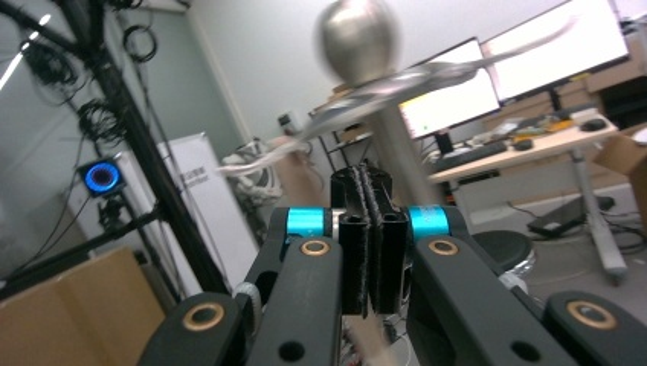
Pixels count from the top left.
As for the ball at pixel (359, 29) and the spot at (220, 64), the farther away is the spot at (220, 64).
The spot at (60, 60) sits 1.27 meters from the camera.
The estimated depth of the spot at (481, 78) from the camera is 1.54 meters.
The real-world distance between the ball at pixel (359, 29) and the spot at (469, 29) is approximately 2.66 meters.
